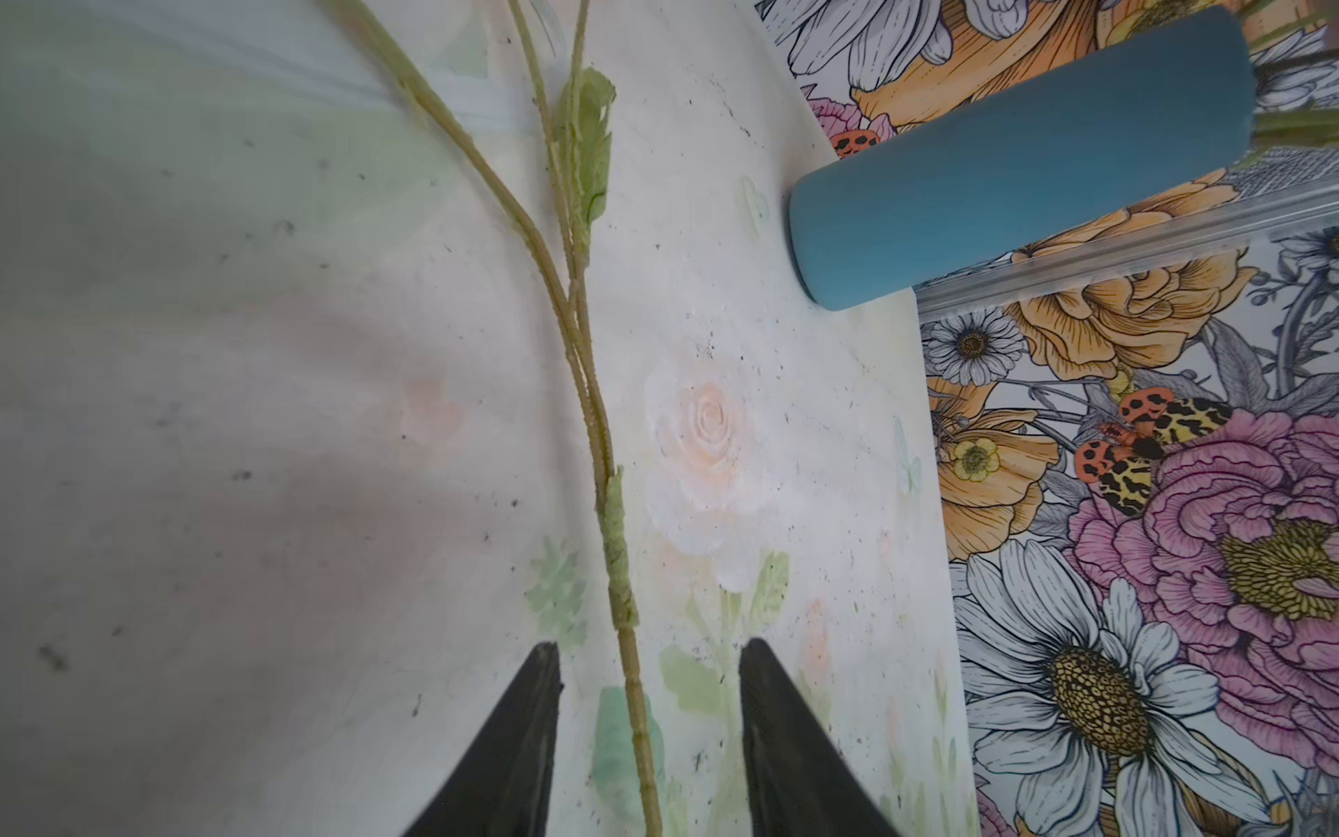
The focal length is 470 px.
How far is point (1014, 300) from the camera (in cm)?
70.7
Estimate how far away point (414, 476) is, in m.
0.119
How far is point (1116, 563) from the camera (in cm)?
57.6
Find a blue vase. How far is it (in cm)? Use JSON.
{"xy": [1132, 120], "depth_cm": 23.0}
